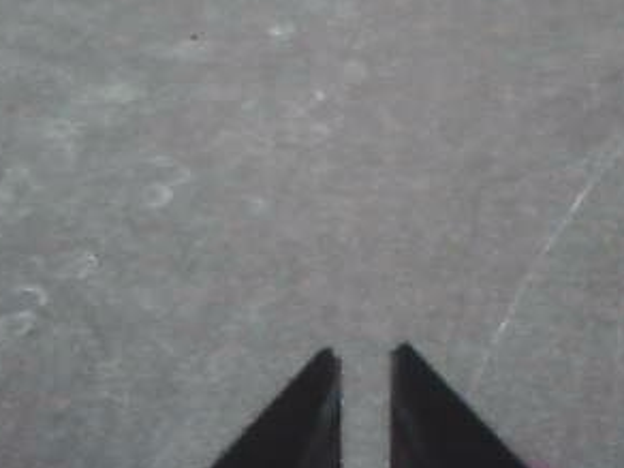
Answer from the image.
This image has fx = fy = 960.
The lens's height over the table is 21 centimeters.
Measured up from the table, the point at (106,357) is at 0 centimeters.
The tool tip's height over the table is 12 centimeters.
